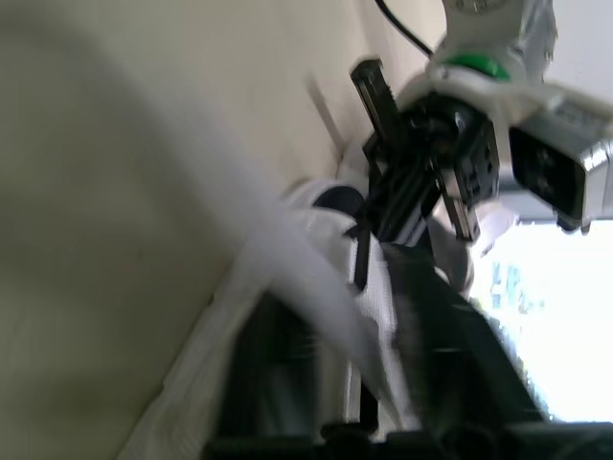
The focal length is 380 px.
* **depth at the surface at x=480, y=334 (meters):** 0.07
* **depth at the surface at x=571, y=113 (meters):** 0.16
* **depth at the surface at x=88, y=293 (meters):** 0.11
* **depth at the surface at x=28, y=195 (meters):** 0.09
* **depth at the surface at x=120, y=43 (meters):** 0.11
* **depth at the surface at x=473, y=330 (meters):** 0.07
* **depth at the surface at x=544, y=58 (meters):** 0.20
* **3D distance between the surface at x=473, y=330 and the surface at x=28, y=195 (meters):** 0.11
